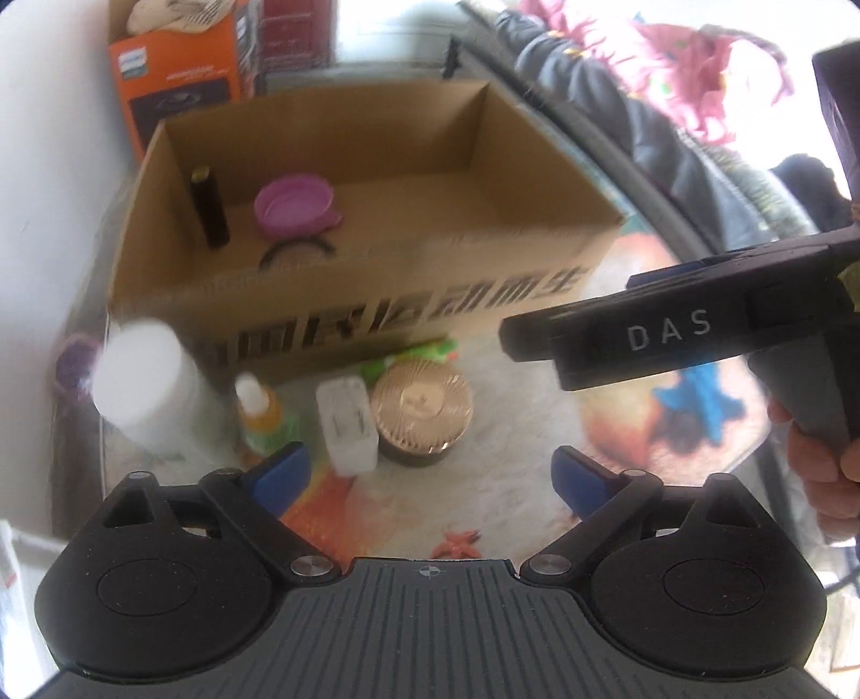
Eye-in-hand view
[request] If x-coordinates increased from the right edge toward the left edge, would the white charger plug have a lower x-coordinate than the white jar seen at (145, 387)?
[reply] Yes
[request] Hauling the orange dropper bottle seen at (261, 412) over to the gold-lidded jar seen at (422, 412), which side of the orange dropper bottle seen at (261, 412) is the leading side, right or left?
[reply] Right
